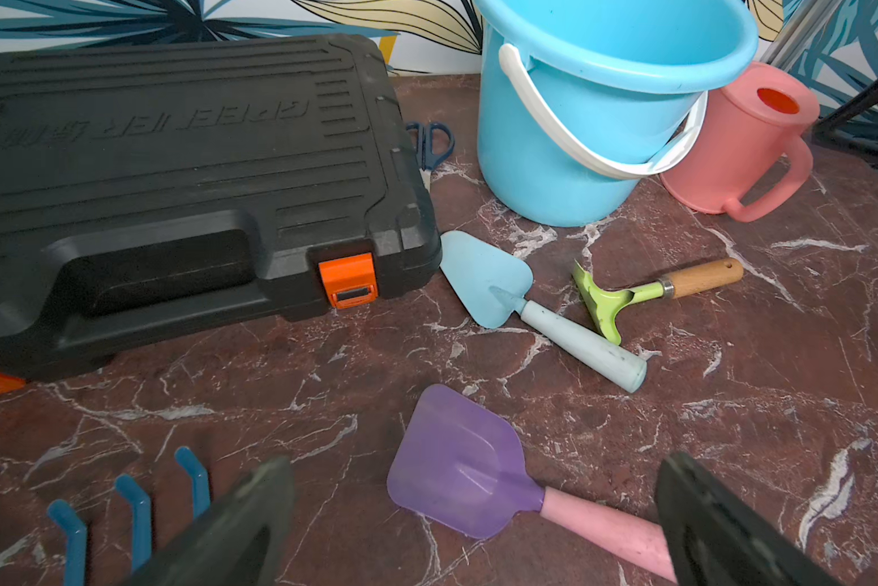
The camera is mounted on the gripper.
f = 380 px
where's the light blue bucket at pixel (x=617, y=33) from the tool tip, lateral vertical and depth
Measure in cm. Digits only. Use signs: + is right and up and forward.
[14.5, 9.9, 37.5]
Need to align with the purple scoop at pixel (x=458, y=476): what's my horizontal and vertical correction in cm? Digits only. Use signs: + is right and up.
[-1.0, -15.5]
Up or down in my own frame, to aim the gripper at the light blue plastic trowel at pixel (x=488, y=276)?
down
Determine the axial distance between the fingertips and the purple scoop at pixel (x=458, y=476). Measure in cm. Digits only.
10.3
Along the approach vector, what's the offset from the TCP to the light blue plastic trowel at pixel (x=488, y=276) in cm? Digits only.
24.0
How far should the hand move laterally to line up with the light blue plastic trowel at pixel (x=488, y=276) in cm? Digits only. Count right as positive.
1.3
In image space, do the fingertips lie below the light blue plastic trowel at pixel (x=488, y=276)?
yes
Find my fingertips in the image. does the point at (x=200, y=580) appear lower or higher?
lower
